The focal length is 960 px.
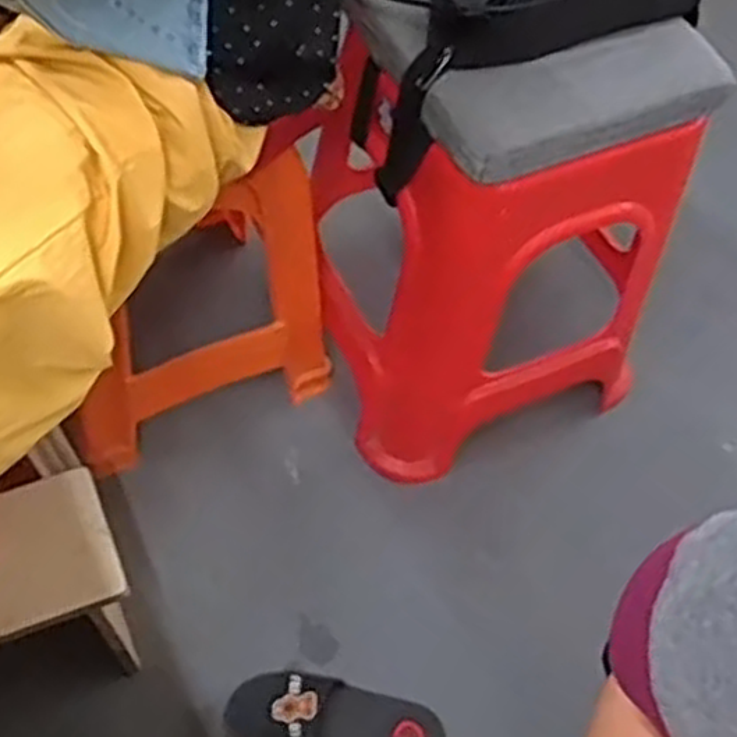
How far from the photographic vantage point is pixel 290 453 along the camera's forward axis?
1.202 m

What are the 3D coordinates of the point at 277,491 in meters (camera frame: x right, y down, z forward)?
(-0.112, 0.151, 1.179)

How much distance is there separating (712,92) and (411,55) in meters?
0.279

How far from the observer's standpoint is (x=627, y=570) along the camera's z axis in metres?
1.182

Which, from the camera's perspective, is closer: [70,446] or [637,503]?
[70,446]

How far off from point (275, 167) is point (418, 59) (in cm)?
17.4

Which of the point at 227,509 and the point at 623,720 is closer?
the point at 623,720

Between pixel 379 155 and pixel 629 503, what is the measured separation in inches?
21.59

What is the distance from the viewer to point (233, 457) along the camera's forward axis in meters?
1.172

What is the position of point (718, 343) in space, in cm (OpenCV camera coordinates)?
(49.7, -3.5, 140.6)

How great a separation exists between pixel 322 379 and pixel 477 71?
489 mm

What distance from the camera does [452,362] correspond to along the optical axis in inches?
43.43

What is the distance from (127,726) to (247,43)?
2.333 feet

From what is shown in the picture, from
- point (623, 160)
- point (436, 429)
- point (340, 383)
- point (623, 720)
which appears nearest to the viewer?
point (623, 720)

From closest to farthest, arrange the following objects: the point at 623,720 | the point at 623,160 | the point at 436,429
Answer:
the point at 623,720
the point at 623,160
the point at 436,429

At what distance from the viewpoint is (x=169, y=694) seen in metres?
1.037

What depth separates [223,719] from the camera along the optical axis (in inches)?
40.16

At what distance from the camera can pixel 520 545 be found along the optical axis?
1200 millimetres

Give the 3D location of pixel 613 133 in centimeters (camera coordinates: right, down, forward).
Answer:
(22.3, -21.5, 89.8)

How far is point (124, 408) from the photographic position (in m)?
1.136

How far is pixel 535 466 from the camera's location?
1.250 meters

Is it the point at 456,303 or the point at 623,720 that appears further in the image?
the point at 456,303

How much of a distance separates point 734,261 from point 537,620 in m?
0.651
